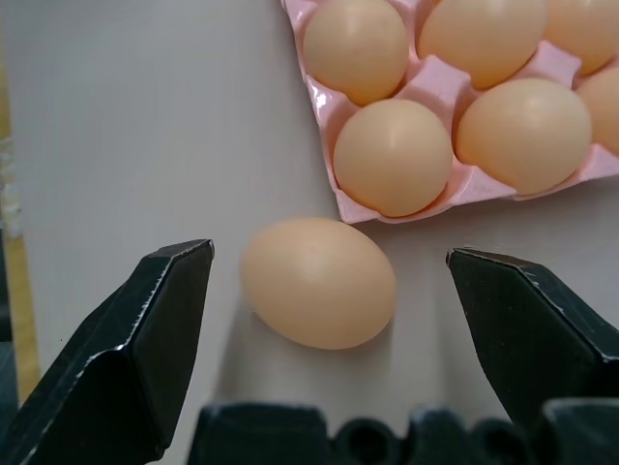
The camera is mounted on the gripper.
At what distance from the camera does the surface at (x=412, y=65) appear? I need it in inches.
around 5.6 inches
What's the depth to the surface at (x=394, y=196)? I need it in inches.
around 4.5 inches
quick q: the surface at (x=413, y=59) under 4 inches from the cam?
no
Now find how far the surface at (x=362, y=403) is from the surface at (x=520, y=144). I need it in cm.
around 9.3 centimetres
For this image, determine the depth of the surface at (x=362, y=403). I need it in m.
around 0.118 metres
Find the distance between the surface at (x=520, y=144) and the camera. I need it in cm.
around 11.7 centimetres
